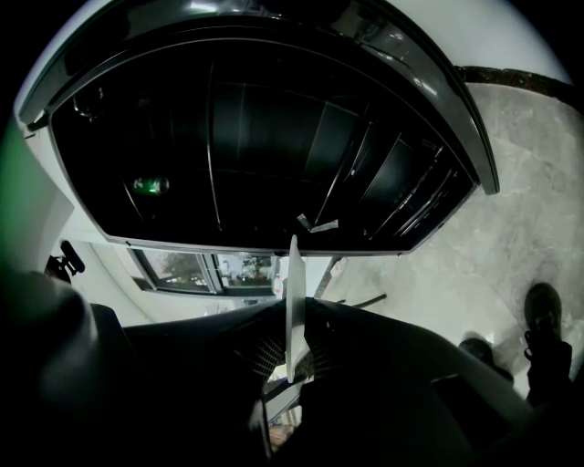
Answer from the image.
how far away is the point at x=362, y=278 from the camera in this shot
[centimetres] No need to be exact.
73 cm
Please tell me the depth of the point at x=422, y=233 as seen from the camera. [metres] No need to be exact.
0.38 m
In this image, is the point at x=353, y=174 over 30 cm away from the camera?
yep
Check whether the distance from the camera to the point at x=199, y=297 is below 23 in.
nope
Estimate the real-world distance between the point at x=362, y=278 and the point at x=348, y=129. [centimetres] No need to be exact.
72 cm
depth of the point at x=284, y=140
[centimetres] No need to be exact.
37 cm
